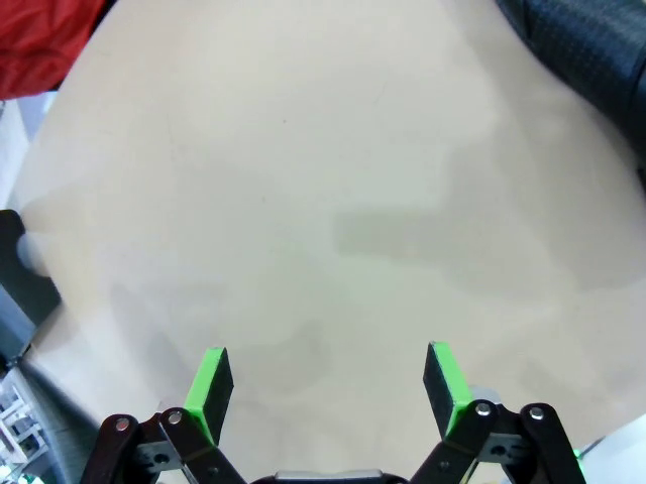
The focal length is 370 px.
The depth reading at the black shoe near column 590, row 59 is 5.5 in.
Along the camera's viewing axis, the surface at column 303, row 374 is 12.1 in out.
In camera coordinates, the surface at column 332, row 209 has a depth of 10.1 in.
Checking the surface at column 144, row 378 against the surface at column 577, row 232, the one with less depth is the surface at column 577, row 232.
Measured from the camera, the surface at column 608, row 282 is 8.1 in away.
